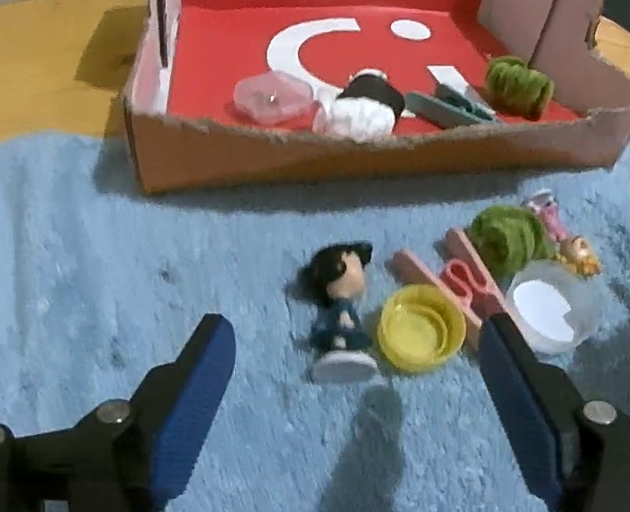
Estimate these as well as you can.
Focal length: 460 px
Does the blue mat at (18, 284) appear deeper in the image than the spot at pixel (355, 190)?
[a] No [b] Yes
[a]
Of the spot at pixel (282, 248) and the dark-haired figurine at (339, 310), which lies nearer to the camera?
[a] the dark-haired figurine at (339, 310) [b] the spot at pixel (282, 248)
[a]
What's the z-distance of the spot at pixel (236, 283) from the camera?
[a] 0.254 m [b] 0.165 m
[b]
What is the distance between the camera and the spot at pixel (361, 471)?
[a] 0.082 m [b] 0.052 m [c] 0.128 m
[c]
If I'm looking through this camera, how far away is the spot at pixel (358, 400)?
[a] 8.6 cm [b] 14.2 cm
[b]
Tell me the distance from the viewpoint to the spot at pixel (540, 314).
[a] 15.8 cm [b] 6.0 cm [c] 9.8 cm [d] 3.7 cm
[a]
